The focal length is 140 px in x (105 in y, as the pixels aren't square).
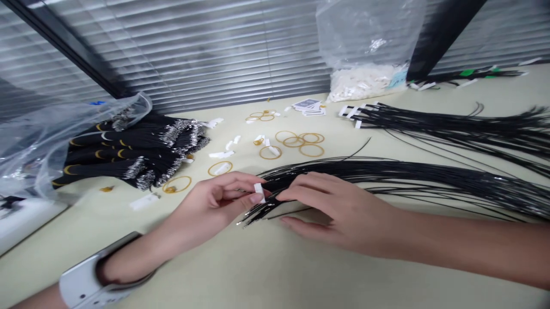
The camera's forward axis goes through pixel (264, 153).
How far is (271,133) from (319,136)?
10.4 cm

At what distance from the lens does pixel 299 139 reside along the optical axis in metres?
0.285

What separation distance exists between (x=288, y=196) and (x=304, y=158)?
0.122m

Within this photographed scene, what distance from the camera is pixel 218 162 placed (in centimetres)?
26.0

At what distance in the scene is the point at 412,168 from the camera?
0.629 feet

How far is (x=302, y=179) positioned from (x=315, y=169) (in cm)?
7.9

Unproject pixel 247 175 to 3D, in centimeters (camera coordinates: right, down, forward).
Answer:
(-2.0, 3.4, 16.0)

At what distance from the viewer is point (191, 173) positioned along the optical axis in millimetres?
246

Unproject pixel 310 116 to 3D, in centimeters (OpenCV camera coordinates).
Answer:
(12.3, -13.1, 36.1)

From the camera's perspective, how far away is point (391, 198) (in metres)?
0.162

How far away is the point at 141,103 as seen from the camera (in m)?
0.331

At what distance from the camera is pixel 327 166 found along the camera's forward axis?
8.37 inches

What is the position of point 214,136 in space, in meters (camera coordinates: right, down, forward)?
(-0.125, -0.056, 0.339)

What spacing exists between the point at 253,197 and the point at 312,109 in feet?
1.176

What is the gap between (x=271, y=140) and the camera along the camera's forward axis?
0.291 meters

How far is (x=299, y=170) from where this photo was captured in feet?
0.707
